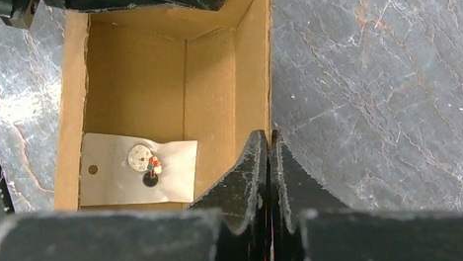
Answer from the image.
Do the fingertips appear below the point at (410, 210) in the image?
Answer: No.
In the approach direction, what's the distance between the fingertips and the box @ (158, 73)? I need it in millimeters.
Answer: Approx. 104 mm.
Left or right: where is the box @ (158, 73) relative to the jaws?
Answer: Left.
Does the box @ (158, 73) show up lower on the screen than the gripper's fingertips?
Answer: No.
